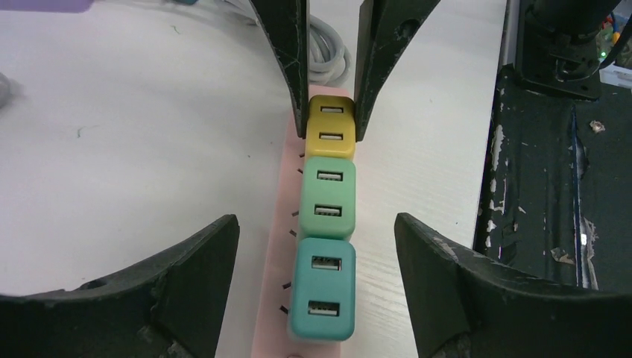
Operator: To land on the yellow plug seen at (330, 139), should the dark teal plug seen at (321, 320) move up or down on screen?
Robot: up
Operator: Does the yellow plug seen at (330, 139) come in narrower than 40 millimetres?
Robot: yes
